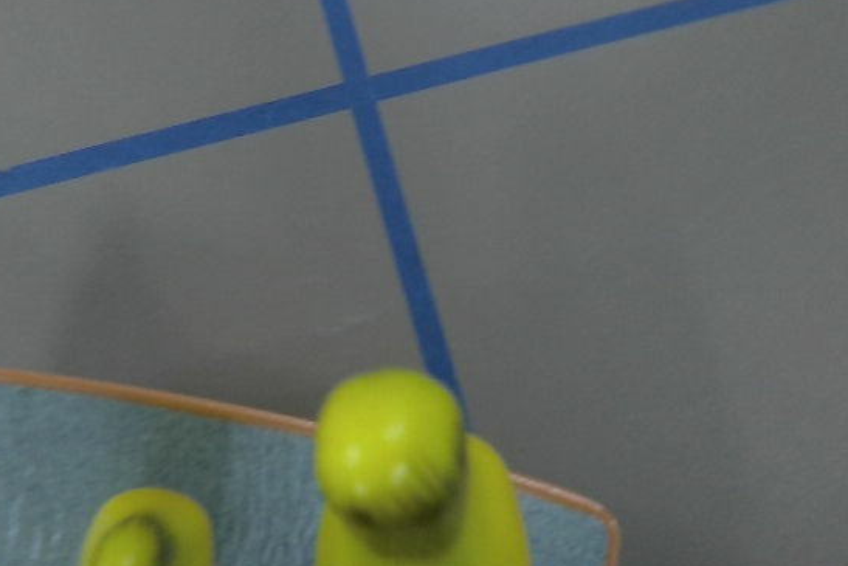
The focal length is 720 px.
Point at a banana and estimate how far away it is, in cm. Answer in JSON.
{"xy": [146, 560], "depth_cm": 18.9}
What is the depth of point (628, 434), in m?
0.25
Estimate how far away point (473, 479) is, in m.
0.14
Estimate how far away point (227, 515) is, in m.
0.20
